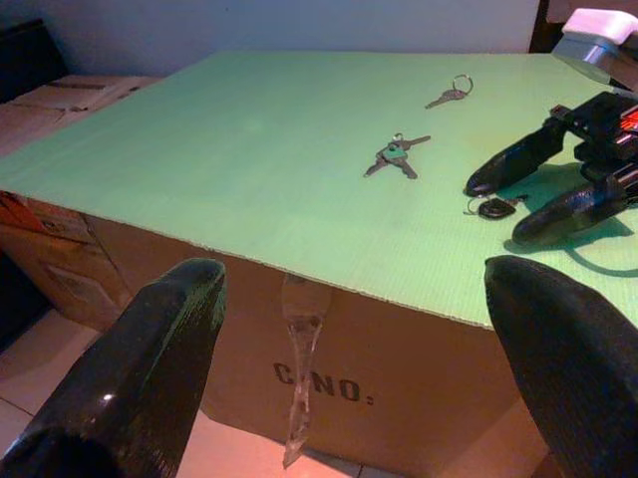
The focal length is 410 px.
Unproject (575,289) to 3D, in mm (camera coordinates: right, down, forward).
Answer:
(46, 9, 74)

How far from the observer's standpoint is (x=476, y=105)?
42.8cm

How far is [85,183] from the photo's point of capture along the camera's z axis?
15.15 inches

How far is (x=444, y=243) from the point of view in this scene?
0.894ft

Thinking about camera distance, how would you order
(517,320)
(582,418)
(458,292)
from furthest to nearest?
(458,292) > (517,320) > (582,418)

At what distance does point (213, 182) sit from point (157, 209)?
0.054 meters

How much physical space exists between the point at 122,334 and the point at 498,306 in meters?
0.079

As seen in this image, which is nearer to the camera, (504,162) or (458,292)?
(458,292)

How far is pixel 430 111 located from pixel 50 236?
630mm

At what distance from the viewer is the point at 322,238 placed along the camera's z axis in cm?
28.9

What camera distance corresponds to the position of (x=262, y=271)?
11.19 inches

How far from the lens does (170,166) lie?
0.392m

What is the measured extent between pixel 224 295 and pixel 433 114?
0.379 meters

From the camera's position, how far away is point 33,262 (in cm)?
75.5

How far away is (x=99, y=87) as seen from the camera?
77.7cm

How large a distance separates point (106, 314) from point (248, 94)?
0.546 metres

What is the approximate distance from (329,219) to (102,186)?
0.227 metres

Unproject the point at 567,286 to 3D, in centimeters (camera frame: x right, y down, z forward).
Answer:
(4.6, 0.9, 7.6)

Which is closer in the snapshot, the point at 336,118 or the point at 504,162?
the point at 504,162

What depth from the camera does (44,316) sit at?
920 mm

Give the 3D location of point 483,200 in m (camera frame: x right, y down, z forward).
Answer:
(0.121, -0.030, 0.304)

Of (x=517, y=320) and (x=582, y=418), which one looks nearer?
(x=582, y=418)

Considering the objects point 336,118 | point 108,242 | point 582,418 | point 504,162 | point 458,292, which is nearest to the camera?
point 582,418
